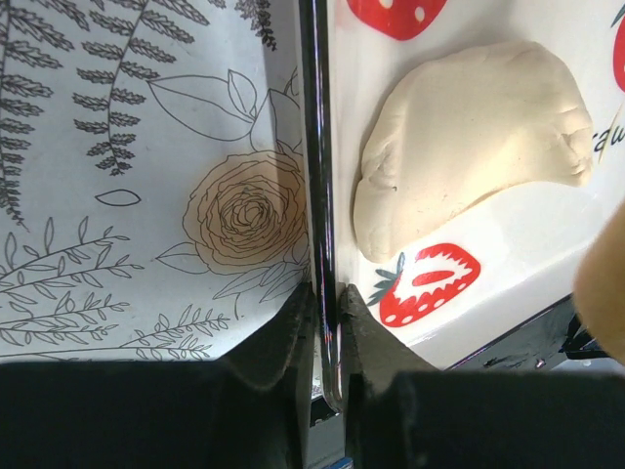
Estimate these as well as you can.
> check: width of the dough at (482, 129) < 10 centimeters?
yes
